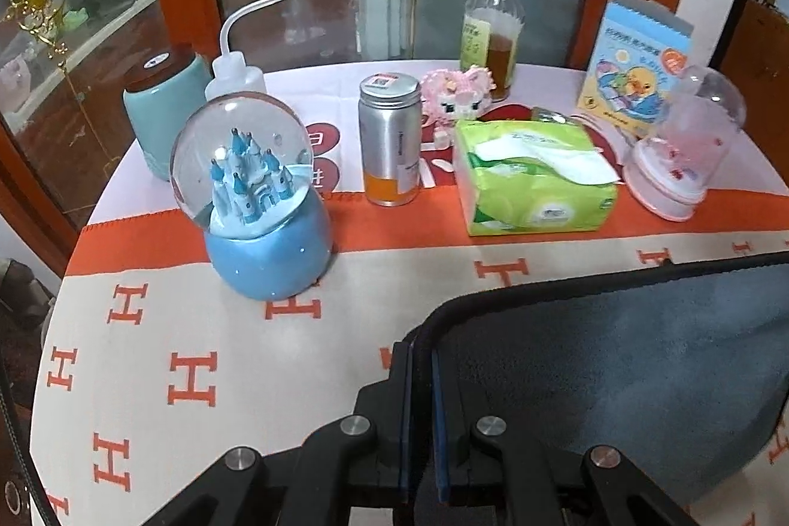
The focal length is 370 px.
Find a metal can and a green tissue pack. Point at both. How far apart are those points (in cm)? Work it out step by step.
Metal can: at (390, 137), depth ≈ 28.1 cm
Green tissue pack: at (530, 179), depth ≈ 27.7 cm
Offset in the image plane ≈ 11.6 cm
Depth offset = 28.1 − 27.7 = 0.4 cm
Distance = √(offset in the image plane² + depth offset²) = √(11.6² + 0.4²) = 11.6 cm
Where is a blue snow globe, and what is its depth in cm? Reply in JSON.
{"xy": [249, 191], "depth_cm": 21.8}
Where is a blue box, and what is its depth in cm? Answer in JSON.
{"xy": [635, 65], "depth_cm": 36.7}
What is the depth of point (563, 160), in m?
0.28
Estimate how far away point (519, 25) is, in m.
0.37
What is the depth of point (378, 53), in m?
0.56
